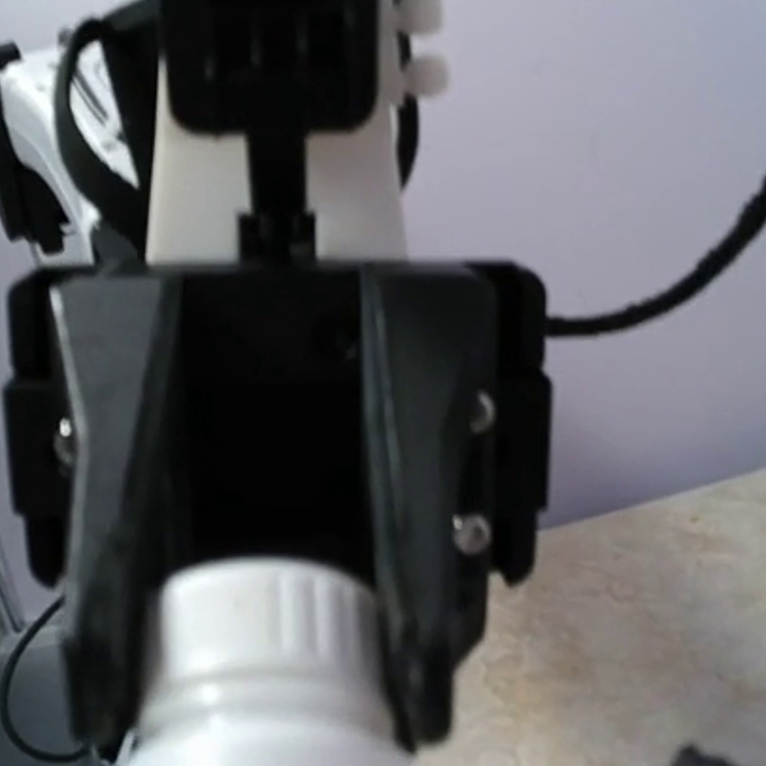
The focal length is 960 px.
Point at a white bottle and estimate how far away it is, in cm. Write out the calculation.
Location: (265, 648)
Edges: (149, 663), (380, 663)
Size in the image = 380 - 149 = 231 px
Physical size ≈ 2.4 cm
Depth = focal length × physical size / size in the image = 960 × 2.4 / 231 = 10.0 cm
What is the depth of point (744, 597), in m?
0.596
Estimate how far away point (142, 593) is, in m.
0.105
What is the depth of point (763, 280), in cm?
79.4
